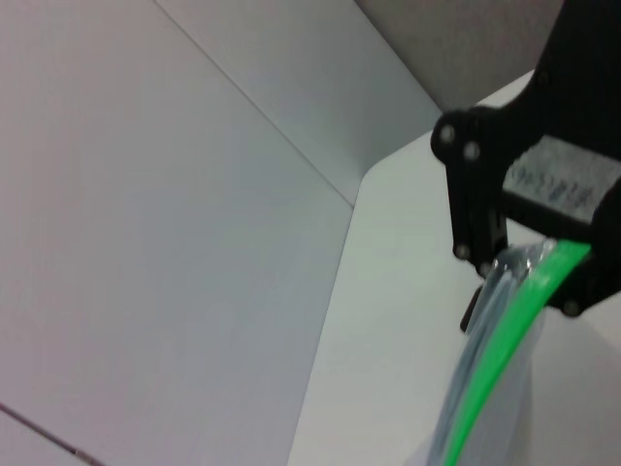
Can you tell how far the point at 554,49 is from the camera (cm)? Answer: 15.8
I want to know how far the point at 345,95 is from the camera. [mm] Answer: 802
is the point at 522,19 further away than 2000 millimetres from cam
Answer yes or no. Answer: no
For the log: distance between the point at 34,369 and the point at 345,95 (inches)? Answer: 22.0
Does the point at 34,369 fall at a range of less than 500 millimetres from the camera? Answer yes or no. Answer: yes
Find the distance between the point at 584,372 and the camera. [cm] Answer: 34.1
